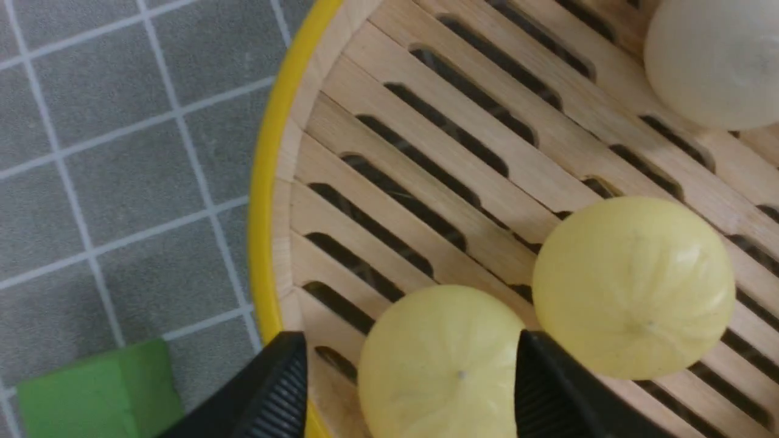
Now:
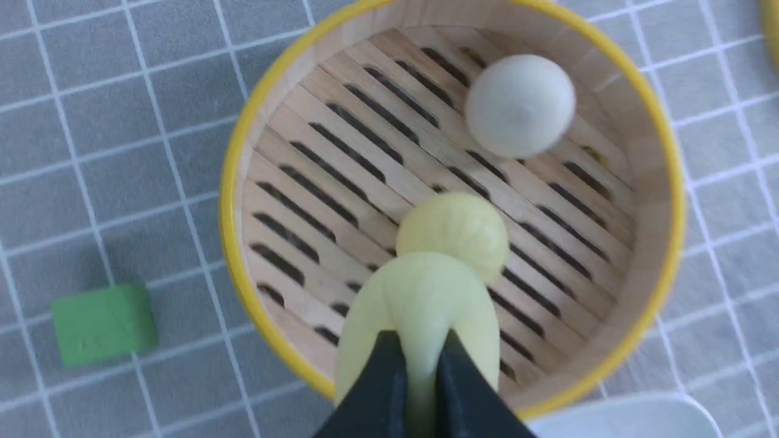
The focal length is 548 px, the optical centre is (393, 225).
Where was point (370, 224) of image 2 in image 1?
[485, 246]
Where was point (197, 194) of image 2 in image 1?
[228, 198]
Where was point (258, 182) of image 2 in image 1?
[311, 184]
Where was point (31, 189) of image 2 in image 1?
[3, 196]
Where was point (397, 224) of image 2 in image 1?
[530, 245]
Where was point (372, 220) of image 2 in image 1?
[489, 239]
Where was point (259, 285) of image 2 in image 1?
[317, 347]
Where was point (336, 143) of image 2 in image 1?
[428, 115]
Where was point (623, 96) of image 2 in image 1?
out of view
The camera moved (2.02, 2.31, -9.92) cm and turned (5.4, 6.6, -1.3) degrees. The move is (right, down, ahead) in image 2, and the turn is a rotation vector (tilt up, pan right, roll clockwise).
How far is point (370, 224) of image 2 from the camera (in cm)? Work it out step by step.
In image 1: (485, 246)
Lens distortion: small
Without the rotation = (485, 246) rotated by (-5.4, -6.6, 1.3) degrees = (420, 299)
Disparity in y = 299 - 224 = 75 px
Pixels from centre = 299 - 225 = 74 px
Depth = (focal length × move down - pixels from centre × move ahead) / disparity = (548 × 2.31 - 74 × (-9.92)) / 75 = (1265.88 - (-734.08)) / 75 = 1999.96 / 75 = 26.7 cm
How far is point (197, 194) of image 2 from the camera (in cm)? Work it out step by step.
In image 1: (228, 198)
Lens distortion: small
Without the rotation = (228, 198) rotated by (-5.4, -6.6, 1.3) degrees = (157, 245)
Disparity in y = 245 - 194 = 51 px
Pixels from centre = 245 - 225 = 20 px
Depth = (focal length × move down - pixels from centre × move ahead) / disparity = (548 × 2.31 - 20 × (-9.92)) / 51 = (1265.88 - (-198.4)) / 51 = 1464.28 / 51 = 28.7 cm
